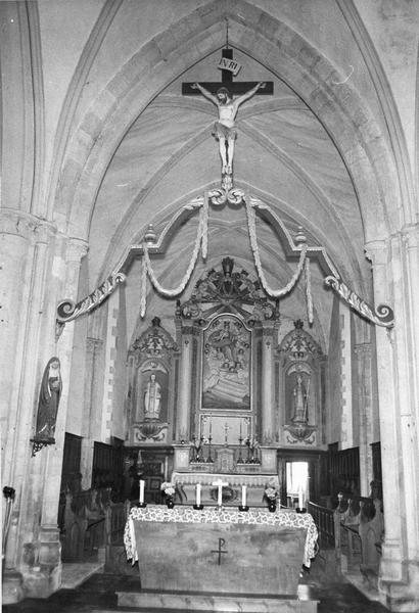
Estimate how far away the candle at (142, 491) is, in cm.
744.5
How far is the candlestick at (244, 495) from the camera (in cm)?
750.0
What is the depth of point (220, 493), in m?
7.715
